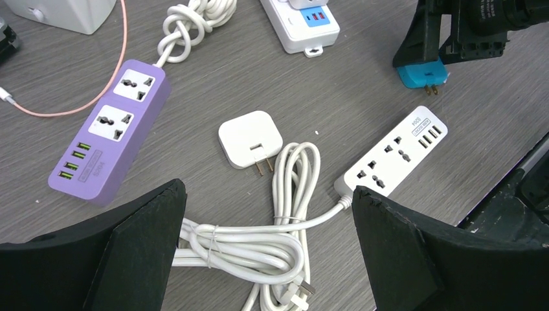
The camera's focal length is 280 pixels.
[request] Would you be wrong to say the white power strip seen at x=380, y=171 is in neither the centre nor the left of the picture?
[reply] No
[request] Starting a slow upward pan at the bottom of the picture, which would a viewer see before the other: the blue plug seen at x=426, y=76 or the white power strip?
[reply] The white power strip
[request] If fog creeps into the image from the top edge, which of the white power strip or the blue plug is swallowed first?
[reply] The blue plug
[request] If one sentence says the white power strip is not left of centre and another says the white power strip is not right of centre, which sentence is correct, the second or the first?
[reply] The first
